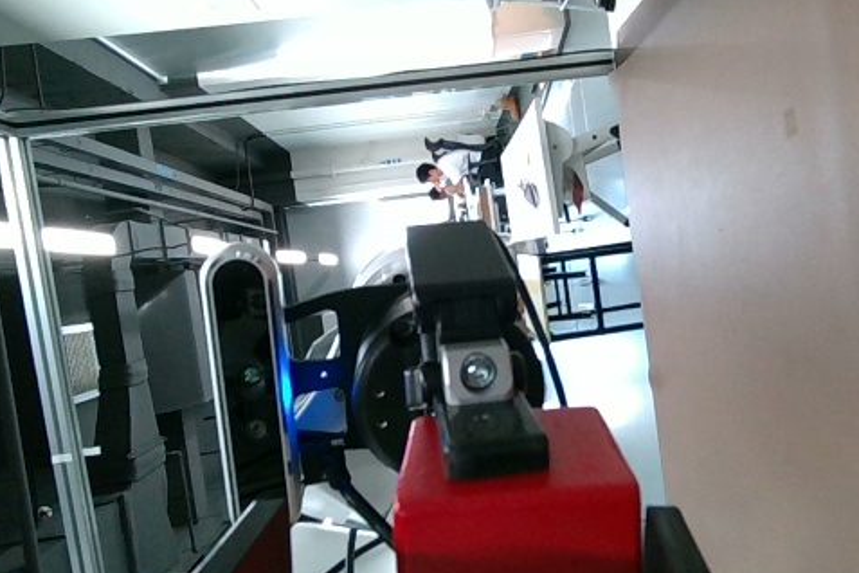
Should the end effector go left or right so it's aligned with the red block at (519, 568)?
I'm going with right.
